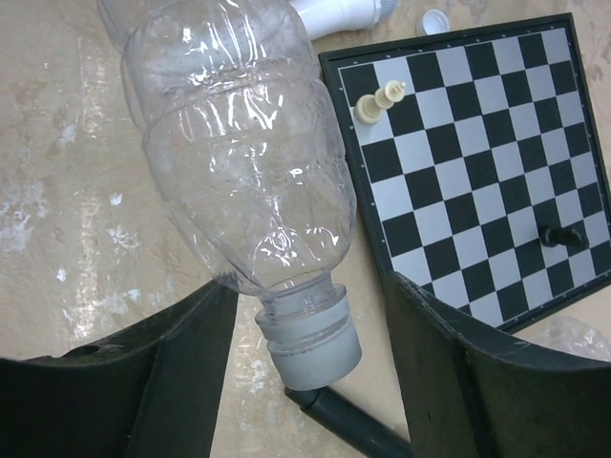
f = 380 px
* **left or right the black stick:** right
